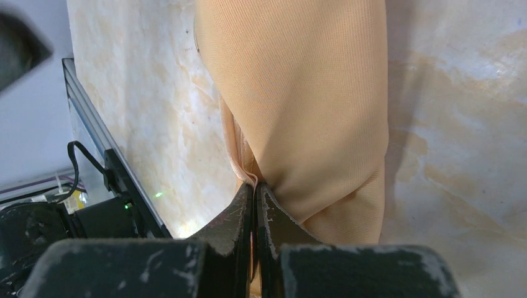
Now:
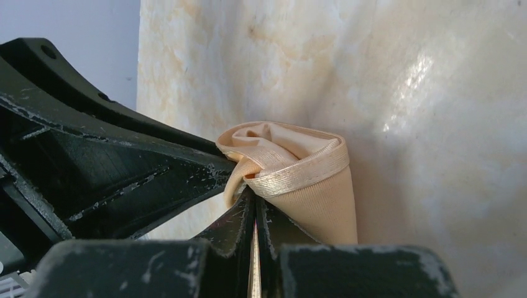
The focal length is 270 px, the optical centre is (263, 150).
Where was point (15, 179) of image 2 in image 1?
out of view
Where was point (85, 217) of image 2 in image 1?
out of view
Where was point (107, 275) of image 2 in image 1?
on the gripper
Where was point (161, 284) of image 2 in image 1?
on the gripper
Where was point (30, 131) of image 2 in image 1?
out of view
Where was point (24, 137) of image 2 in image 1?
out of view
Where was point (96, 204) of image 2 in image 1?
out of view
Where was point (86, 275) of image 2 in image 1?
on the gripper
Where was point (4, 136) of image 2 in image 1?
out of view
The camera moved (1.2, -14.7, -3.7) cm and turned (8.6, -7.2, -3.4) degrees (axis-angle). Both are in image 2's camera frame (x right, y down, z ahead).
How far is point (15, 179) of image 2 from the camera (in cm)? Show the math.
Match in image 1: out of view, so can't triangulate
Depth by eye: about 10.6 cm
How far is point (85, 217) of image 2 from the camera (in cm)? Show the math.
Match in image 1: out of view, so can't triangulate
Depth by eye: about 12.3 cm
